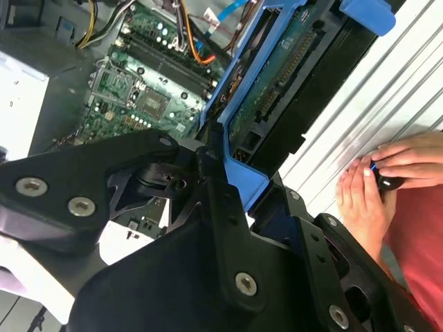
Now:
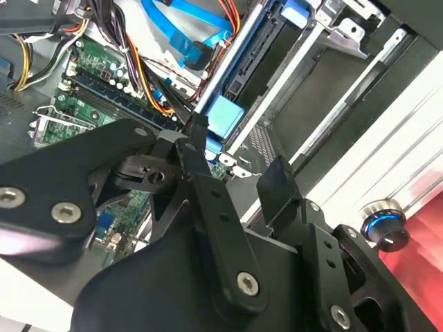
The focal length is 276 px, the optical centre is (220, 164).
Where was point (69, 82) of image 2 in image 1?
[122, 40]
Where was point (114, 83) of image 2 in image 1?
[160, 40]
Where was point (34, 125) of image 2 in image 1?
[93, 76]
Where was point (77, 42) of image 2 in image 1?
[131, 6]
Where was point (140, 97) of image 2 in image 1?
[182, 50]
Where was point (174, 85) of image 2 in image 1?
[212, 37]
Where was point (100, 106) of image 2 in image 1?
[145, 62]
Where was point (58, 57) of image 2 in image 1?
[114, 19]
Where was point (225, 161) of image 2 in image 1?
hidden
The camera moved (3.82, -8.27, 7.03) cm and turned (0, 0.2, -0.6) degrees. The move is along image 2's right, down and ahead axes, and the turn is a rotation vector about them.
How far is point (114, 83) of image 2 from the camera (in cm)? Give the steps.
Same point in image 1: (160, 40)
Lens distortion: small
With the camera's turn undone = (160, 40) rotated by (0, -0.2, 0.6) degrees = (160, 39)
Parallax in x = 160 − 114 = 46 px
Pixels from centre = 160 − 220 = -60 px
Depth = (focal length × move right − pixels from centre × move ahead) / parallax = (276 × 3.82 − (-60) × 7.03) / 46 = (1054.32 − (-421.8)) / 46 = 1476.12 / 46 = 32.1 cm
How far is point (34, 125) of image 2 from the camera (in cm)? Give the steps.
Same point in image 1: (93, 76)
Lens distortion: small
With the camera's turn undone = (93, 76) rotated by (0, -0.2, 0.6) degrees = (93, 75)
Parallax in x = 93 − 34 = 59 px
Pixels from centre = 93 − 220 = -127 px
Depth = (focal length × move right − pixels from centre × move ahead) / parallax = (276 × 3.82 − (-127) × 7.03) / 59 = (1054.32 − (-892.81)) / 59 = 1947.13 / 59 = 33.0 cm
